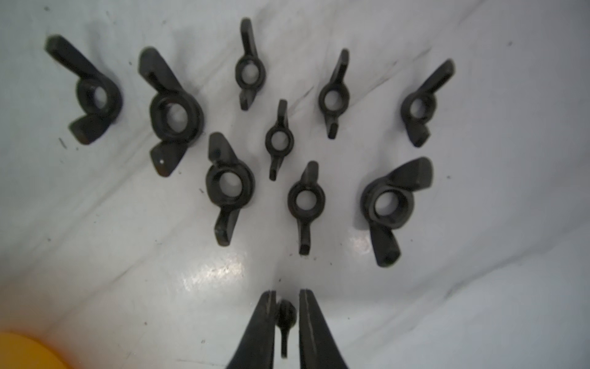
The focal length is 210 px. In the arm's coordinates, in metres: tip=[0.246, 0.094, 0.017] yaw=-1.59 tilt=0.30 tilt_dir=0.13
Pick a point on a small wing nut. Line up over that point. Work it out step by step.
Small wing nut: at (285, 315)
Spot straight below the gripper: (291, 293)
Gap right in the image: about -0.002 m
Gap up in the image: about -0.008 m
Image right, in the arm's axes = (cos(yaw), sin(yaw)) = (cos(-1.59), sin(-1.59)) = (-0.019, -1.000)
Image up, in the arm's axes = (-sin(yaw), cos(yaw)) = (1.000, -0.019)
Move = gap right * image right + gap up * image up = -0.002 * (-0.019, -1.000) + (-0.008) * (1.000, -0.019) = (-0.008, 0.002) m
Target = tip + move = (0.246, 0.094) + (-0.008, 0.002) = (0.238, 0.096) m
Distance to move = sqrt((-0.008)^2 + 0.002^2) = 0.008 m
Lined up before moving (within 0.02 m)? 0.008 < 0.02, so yes
